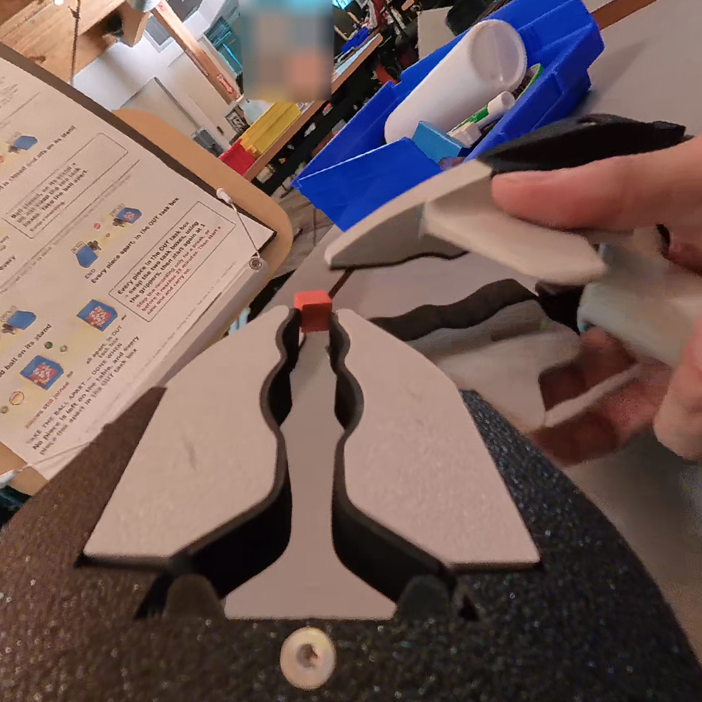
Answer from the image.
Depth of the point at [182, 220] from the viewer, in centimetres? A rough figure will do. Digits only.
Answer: 41
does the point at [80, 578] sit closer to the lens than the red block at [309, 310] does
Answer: Yep
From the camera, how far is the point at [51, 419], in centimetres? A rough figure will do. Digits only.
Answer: 34
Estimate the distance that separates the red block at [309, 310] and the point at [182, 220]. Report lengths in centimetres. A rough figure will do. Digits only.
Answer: 34
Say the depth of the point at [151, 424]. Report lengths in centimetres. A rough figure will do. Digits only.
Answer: 8
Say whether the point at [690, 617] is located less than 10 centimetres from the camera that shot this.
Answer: Nope
